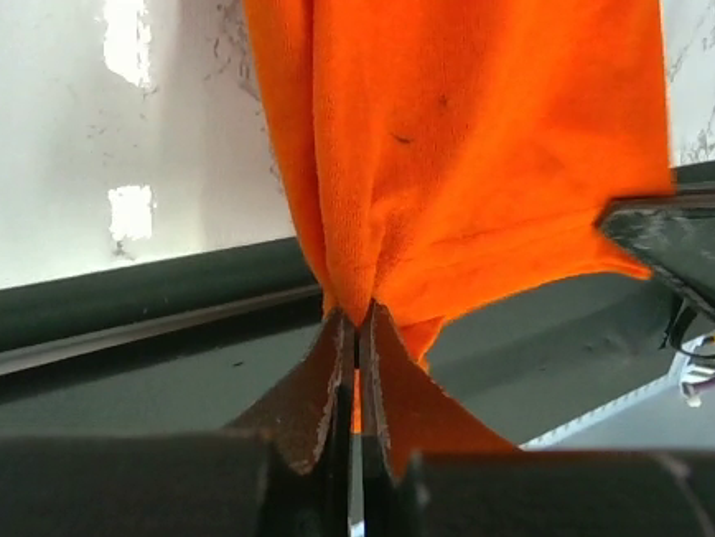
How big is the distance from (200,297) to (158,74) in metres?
0.07

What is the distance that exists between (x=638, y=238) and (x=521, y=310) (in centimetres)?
8.4

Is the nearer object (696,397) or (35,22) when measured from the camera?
(35,22)

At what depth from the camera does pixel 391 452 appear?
0.233 feet

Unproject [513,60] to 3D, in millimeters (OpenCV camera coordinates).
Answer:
(42, -57, 173)

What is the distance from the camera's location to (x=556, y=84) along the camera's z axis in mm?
191

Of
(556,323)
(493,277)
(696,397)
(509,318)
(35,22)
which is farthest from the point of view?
(696,397)

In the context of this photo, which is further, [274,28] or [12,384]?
[12,384]

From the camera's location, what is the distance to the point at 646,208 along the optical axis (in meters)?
0.20

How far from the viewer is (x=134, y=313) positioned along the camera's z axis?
17.9cm

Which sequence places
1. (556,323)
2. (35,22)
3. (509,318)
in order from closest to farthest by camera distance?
(35,22), (509,318), (556,323)

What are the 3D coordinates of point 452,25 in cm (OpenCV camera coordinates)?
(2.4, -6.3, 16.4)

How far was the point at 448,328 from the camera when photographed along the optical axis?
0.26 meters

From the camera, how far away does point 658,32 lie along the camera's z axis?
0.655 ft

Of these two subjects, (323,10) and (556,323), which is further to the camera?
(556,323)

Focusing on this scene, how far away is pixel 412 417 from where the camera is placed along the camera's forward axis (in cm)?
8.4

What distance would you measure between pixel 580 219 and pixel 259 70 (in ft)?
0.39

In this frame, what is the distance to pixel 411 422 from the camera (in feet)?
0.27

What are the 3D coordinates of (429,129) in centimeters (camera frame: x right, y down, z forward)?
(1.8, -3.6, 16.3)

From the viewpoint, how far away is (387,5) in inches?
6.01

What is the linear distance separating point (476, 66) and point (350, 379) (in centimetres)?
10.1

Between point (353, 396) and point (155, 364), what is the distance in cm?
11.0

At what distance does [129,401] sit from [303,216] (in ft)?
0.28
